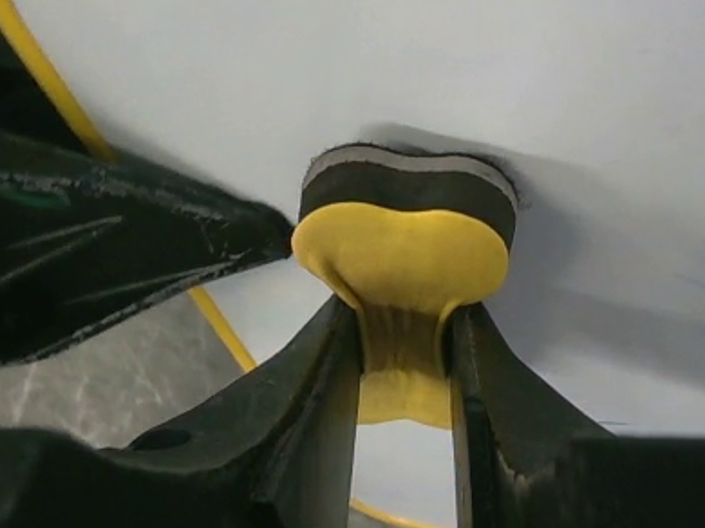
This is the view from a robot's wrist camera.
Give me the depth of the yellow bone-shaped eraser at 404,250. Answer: 12.0 centimeters
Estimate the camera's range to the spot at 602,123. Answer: 10.8 centimeters
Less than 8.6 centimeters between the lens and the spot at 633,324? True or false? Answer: false
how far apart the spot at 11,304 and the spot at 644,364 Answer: 15.2 centimeters
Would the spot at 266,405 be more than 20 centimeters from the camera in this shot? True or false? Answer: false
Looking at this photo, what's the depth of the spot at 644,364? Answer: 15.7 centimeters
